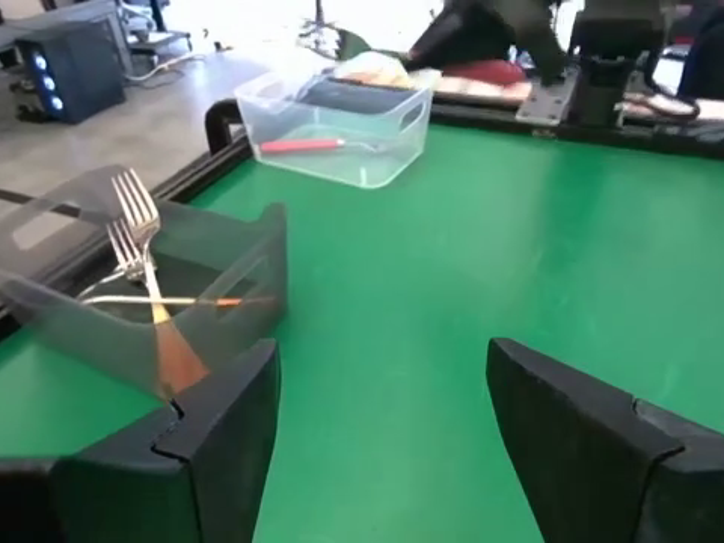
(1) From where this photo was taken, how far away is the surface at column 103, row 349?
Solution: About 29.6 cm from the camera.
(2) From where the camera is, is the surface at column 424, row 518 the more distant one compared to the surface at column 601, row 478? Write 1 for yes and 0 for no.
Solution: 1
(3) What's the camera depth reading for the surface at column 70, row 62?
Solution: It's about 269.5 cm away.
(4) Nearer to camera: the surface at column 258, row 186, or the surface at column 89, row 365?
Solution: That's the surface at column 89, row 365.
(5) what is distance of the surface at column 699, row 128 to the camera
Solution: The camera is 55.0 cm from the surface at column 699, row 128.
